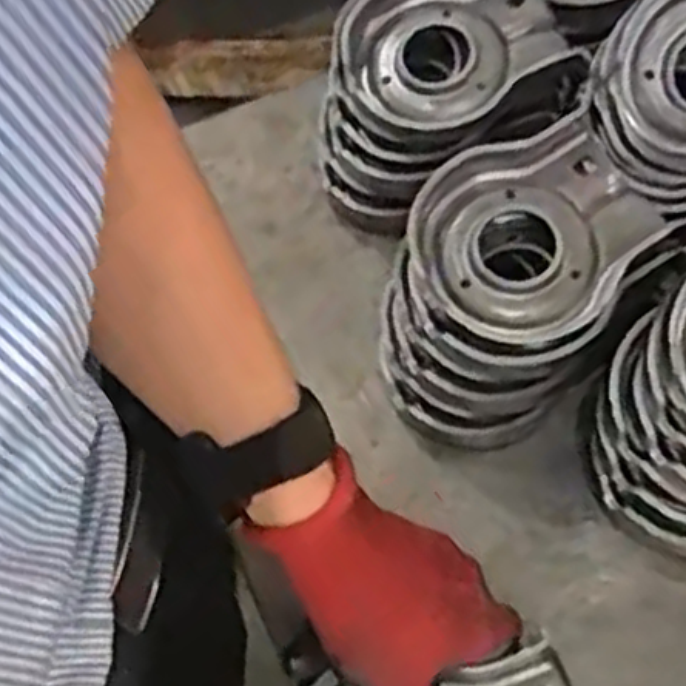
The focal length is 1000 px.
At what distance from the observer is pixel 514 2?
59.3 cm

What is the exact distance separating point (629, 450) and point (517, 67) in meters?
0.23

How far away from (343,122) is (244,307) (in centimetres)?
25.9

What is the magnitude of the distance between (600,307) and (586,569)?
135mm

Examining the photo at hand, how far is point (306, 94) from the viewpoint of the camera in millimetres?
715

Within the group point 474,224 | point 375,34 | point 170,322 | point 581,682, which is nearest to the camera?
point 170,322

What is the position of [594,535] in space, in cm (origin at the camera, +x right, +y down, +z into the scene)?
(13.0, 10.0, 51.2)

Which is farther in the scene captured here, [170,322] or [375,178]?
[375,178]

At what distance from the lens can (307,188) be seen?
649mm

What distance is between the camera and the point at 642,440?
482 mm

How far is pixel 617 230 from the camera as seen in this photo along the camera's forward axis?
0.52 m

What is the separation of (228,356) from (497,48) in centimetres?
31.0

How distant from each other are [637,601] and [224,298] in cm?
27.2

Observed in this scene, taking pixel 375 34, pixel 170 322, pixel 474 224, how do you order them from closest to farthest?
pixel 170 322 < pixel 474 224 < pixel 375 34

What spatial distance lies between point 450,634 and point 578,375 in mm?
180

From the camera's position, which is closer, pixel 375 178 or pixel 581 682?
pixel 581 682

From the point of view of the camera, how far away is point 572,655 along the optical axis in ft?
1.59

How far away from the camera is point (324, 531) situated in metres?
0.38

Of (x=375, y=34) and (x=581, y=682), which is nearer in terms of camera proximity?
(x=581, y=682)

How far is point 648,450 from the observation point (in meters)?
0.48

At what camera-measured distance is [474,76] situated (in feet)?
1.89

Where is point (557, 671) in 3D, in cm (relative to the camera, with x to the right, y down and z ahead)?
(10.2, 15.6, 46.3)

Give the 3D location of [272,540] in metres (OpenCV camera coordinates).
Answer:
(-0.028, 0.077, 0.385)
